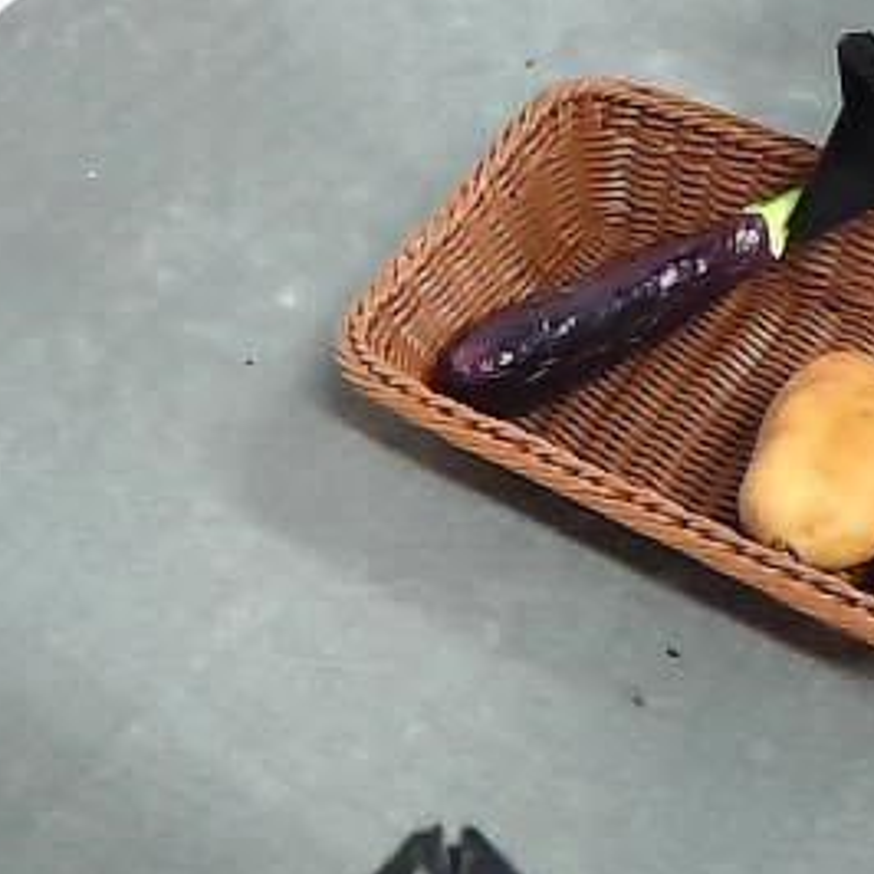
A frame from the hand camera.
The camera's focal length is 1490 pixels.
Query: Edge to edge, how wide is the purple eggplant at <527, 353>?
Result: Around 3.7 centimetres
